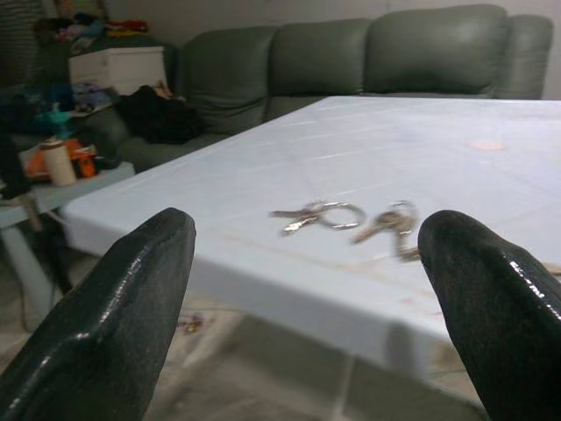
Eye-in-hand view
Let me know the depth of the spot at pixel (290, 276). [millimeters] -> 250 millimeters.
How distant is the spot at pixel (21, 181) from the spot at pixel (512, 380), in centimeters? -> 105.4 centimeters.
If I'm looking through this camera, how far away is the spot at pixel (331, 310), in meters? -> 0.225 meters.
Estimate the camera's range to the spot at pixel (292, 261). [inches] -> 10.5 inches.
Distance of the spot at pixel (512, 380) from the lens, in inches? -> 2.6 inches.
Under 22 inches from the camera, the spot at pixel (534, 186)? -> Yes.
